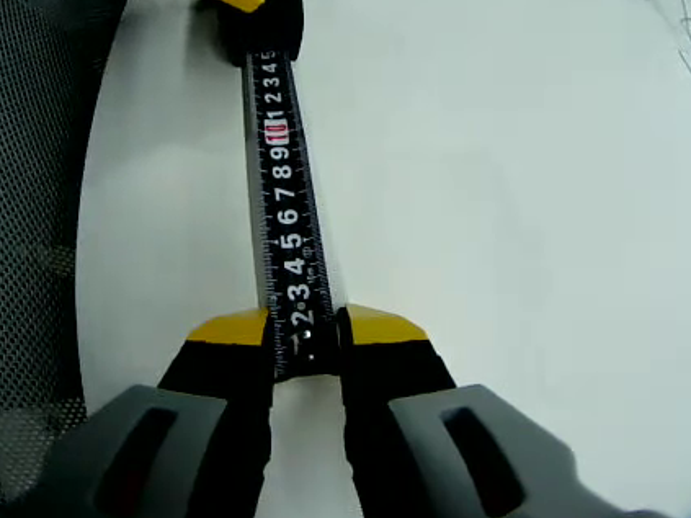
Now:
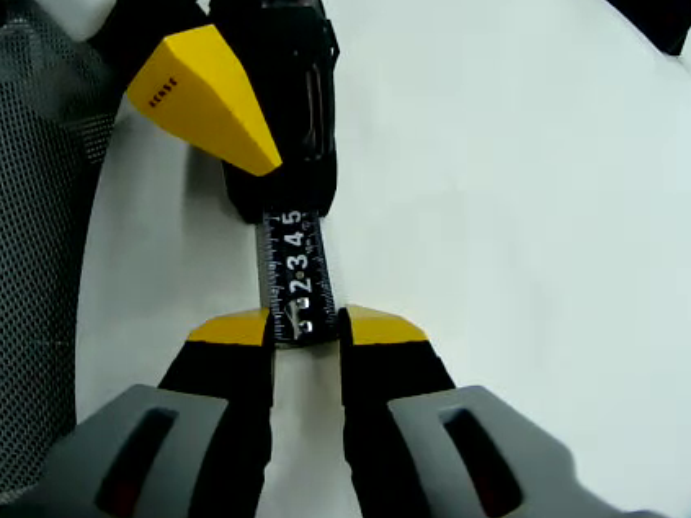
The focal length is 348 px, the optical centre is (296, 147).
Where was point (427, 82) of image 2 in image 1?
out of view
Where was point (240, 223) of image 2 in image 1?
[233, 82]
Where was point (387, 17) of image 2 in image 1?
out of view
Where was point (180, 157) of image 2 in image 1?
[181, 41]
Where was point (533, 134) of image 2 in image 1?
[487, 27]
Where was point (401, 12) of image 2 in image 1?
out of view
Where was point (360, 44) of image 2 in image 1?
out of view
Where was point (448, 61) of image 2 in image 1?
out of view
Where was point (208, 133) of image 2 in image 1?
out of view
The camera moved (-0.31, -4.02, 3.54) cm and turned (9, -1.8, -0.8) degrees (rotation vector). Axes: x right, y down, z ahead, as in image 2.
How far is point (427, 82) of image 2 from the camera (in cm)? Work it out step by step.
In image 1: out of view, so can't triangulate
Depth by eye ~ 20.2 cm
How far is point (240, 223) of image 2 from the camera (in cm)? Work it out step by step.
In image 1: (233, 82)
Lens distortion: small
Without the rotation = (233, 82) rotated by (-9, 1.8, 0.8) degrees = (246, 137)
Disparity in y = 137 - 223 = -86 px
Pixels from centre = 137 - 147 = -10 px
Depth = (focal length * move down - pixels from centre * move ahead) / disparity = (348 * (-4.02) - (-10) * 3.54) / (-86) = (-1398.96 - (-35.4)) / (-86) = -1363.56 / (-86) = 15.9 cm
